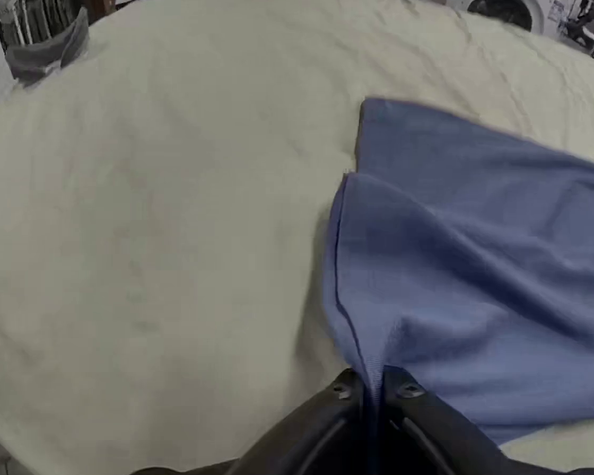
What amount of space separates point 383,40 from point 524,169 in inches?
12.13

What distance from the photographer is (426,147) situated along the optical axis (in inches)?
9.09

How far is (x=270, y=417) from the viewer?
0.145 m

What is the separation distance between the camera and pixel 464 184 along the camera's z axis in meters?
0.206

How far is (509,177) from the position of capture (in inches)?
7.85

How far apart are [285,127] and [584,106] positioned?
1.673 ft

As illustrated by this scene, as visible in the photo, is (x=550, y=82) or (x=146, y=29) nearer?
(x=550, y=82)

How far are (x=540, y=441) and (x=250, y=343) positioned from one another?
0.183m

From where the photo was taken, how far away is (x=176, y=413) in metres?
0.148

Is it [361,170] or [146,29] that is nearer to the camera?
[361,170]

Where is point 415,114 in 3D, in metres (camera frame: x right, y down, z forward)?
(0.107, -0.117, 0.253)

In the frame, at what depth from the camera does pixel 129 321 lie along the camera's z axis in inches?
6.89

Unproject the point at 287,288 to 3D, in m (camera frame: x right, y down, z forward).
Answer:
(-0.006, 0.030, 0.181)

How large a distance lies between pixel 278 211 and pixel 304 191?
0.025 metres

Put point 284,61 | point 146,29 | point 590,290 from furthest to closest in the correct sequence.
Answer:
point 146,29 > point 284,61 > point 590,290

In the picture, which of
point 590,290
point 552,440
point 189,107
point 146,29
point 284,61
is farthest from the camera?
point 146,29

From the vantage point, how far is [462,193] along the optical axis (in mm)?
202

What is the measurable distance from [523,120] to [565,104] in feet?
0.541

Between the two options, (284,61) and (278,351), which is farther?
(284,61)

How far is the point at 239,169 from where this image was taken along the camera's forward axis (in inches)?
8.94

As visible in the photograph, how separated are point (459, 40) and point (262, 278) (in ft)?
1.803

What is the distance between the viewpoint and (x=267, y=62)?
323mm

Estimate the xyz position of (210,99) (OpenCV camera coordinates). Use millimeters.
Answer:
(-92, -136, 280)
